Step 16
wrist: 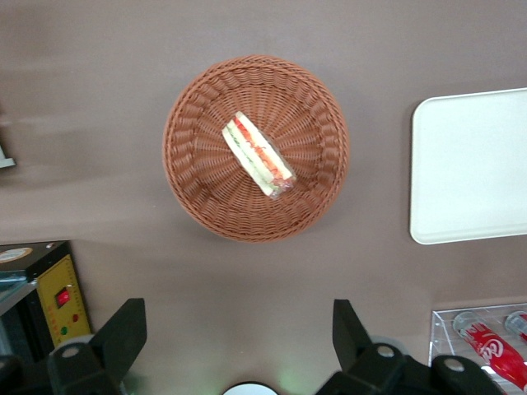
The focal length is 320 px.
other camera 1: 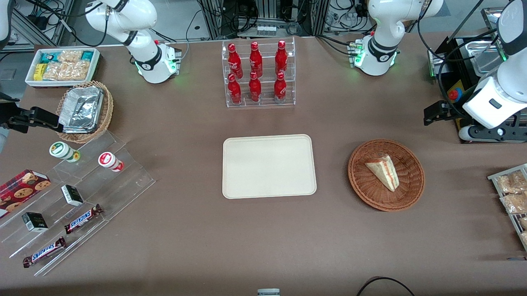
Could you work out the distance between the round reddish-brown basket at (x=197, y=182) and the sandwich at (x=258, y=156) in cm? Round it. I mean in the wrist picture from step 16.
15 cm

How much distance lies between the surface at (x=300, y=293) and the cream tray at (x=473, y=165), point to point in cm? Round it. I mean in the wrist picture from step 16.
40 cm

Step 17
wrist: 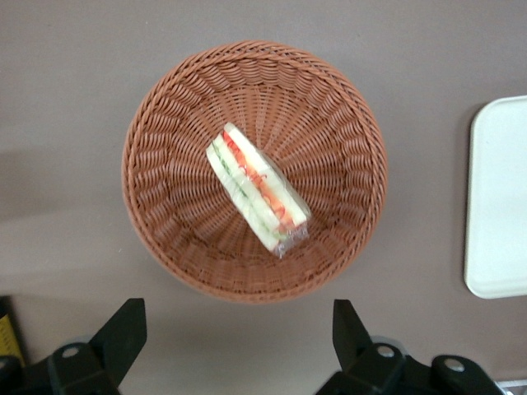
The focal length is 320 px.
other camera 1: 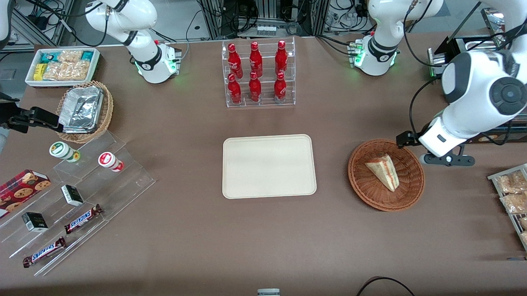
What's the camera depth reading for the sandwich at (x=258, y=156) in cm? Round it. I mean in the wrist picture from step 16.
46 cm

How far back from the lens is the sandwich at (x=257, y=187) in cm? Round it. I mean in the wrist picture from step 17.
31 cm

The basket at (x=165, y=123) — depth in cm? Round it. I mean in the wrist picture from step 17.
36 cm

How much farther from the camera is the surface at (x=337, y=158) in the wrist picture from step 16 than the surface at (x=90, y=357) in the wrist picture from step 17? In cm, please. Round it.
41 cm

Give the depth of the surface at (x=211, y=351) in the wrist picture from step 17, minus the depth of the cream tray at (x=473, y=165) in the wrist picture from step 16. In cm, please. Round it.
-9 cm

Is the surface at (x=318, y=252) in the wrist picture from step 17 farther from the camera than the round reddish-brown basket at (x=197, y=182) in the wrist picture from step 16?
no

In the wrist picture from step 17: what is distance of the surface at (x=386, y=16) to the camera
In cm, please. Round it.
36 cm

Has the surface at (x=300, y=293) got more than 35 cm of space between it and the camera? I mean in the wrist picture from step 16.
yes

